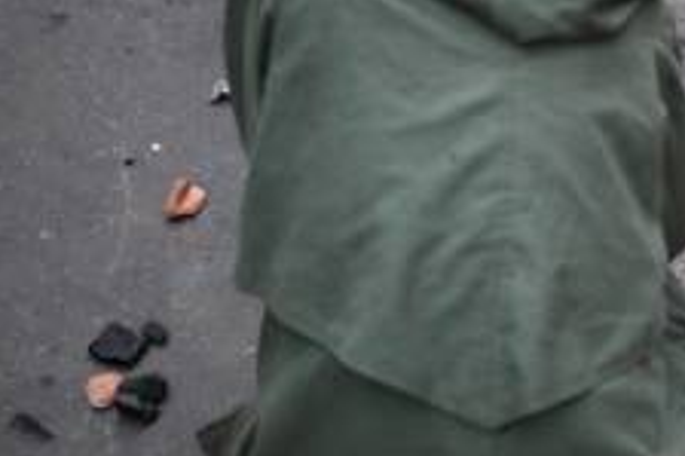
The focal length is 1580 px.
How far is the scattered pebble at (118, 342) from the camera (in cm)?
297.9
